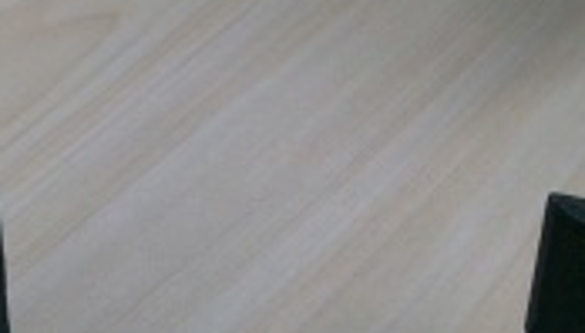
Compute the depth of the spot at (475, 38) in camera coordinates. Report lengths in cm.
The depth is 23.1 cm.
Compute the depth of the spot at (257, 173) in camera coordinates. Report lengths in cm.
The depth is 19.1 cm.
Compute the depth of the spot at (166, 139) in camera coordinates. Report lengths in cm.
The depth is 19.4 cm.
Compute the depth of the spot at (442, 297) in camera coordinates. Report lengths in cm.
The depth is 17.6 cm.
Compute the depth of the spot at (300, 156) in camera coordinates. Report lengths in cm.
The depth is 19.6 cm.
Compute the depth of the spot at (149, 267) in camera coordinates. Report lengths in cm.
The depth is 17.0 cm.
